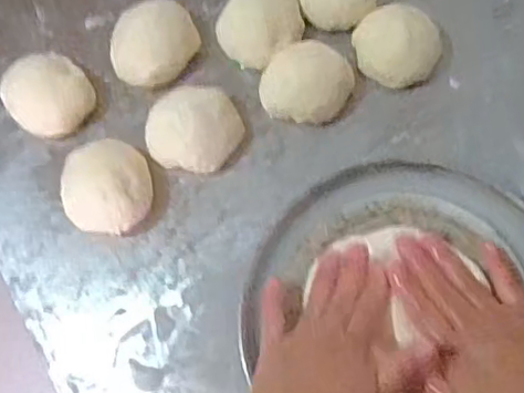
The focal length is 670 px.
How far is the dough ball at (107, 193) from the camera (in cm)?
51.7
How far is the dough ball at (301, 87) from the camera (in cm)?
55.5
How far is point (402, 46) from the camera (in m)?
0.53
